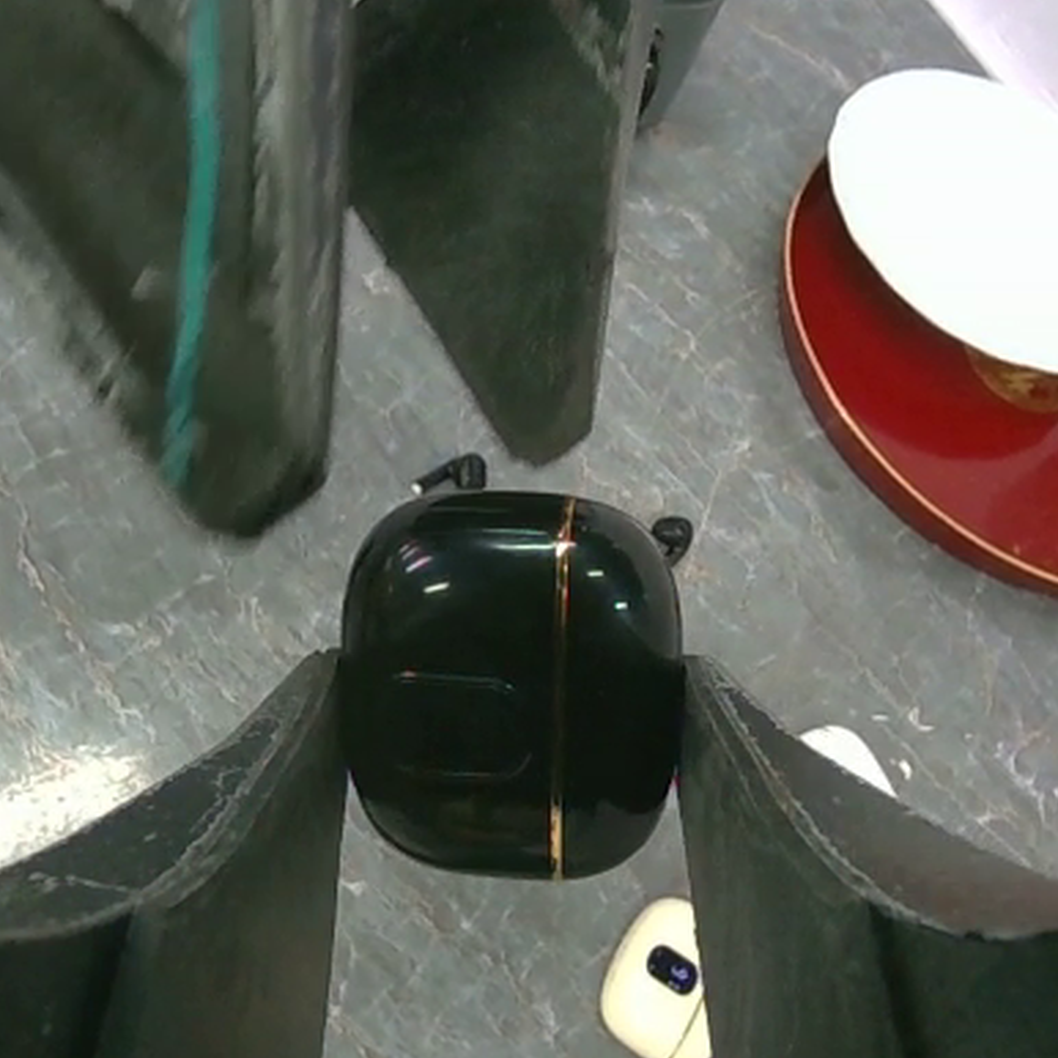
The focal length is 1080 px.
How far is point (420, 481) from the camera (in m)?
0.449
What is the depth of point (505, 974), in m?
0.374
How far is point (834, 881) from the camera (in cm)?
7.6
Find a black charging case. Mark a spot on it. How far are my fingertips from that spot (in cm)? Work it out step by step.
Where the fingertips would meet: at (518, 686), depth ≈ 14.9 cm
Black charging case: at (511, 672), depth ≈ 13.1 cm
Forward = object depth - fingertip depth = 13.1 - 14.9 = -1.8 cm
Right of the fingertips ≈ -0.1 cm
Down from the fingertips ≈ -0.4 cm
Distance = √(forward² + right² + down²) = √((-1.8)² + (-0.1)² + (-0.4)²) = 1.8 cm
